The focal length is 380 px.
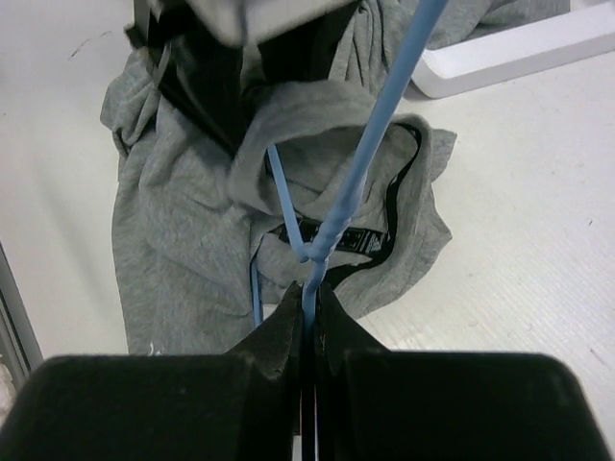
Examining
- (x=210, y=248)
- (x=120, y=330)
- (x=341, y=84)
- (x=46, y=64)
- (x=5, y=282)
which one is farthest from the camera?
(x=46, y=64)

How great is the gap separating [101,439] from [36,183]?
1.077 feet

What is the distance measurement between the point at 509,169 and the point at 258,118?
0.175 metres

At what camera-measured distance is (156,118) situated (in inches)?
9.34

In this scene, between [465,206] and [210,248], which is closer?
[210,248]

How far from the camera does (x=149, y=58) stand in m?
0.179

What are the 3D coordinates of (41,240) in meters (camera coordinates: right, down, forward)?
(-0.194, 0.005, 0.269)

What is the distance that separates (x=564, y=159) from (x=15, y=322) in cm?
38.0

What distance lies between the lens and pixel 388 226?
20.6cm

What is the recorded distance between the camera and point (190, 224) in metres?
0.214

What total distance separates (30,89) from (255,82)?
244 millimetres

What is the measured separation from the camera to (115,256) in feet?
0.794

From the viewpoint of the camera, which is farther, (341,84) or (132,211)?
(132,211)

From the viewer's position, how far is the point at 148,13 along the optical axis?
0.153 meters

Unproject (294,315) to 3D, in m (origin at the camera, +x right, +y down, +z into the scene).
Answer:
(-0.005, 0.023, 0.106)

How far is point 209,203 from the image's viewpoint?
0.213 m

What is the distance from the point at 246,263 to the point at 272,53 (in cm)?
11.3

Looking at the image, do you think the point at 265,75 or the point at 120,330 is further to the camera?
the point at 120,330

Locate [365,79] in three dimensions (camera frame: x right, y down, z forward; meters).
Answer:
(0.038, -0.111, 0.271)

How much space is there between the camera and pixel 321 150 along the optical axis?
0.667 feet

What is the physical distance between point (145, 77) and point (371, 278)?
189mm

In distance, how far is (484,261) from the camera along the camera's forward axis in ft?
0.758

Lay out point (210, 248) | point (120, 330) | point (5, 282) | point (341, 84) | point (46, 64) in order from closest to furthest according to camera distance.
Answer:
point (341, 84) → point (210, 248) → point (120, 330) → point (5, 282) → point (46, 64)
